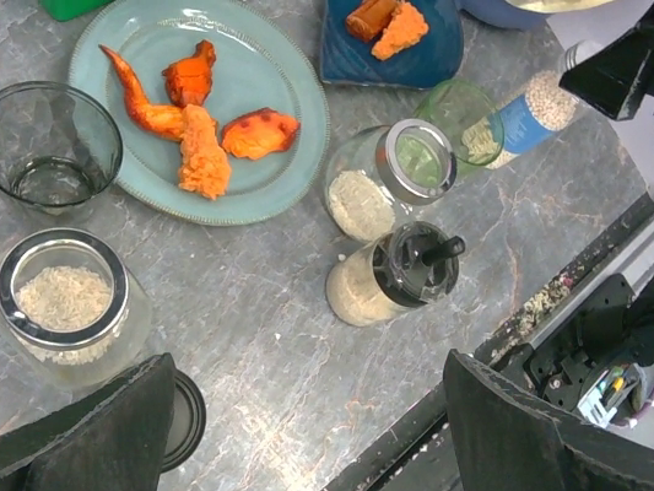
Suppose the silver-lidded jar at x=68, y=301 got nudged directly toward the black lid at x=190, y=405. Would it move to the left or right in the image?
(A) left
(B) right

B

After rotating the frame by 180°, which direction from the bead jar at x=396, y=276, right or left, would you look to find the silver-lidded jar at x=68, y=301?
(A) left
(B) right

B

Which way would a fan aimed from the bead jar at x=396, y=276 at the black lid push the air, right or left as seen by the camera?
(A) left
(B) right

A

